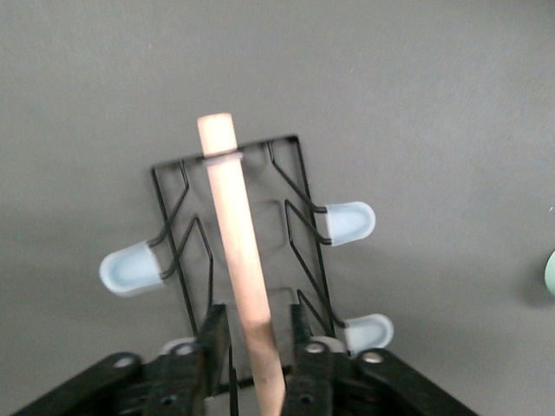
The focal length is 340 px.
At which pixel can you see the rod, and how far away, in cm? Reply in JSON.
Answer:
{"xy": [257, 334], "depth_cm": 15.2}

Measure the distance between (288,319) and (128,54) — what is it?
0.280 metres

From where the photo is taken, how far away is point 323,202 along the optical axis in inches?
12.62

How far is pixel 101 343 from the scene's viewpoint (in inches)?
12.37

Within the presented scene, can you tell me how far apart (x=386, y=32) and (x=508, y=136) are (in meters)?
0.162

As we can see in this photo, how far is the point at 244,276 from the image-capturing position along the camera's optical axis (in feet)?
0.477

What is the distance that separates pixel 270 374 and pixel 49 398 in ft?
0.297

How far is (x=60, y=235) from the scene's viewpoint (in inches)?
11.59

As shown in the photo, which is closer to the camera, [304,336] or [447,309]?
[304,336]

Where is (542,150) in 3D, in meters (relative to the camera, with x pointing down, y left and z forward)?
(-0.063, -0.270, 0.342)

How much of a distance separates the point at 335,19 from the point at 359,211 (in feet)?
0.697

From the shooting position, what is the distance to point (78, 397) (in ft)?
0.308

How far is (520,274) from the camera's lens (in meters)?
0.361

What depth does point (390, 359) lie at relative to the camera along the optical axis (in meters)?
0.111

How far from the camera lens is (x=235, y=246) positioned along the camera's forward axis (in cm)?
14.2

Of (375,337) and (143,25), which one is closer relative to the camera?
(375,337)

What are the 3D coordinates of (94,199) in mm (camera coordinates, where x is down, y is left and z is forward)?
(-11, 163, 294)

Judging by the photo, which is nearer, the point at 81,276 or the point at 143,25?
the point at 143,25
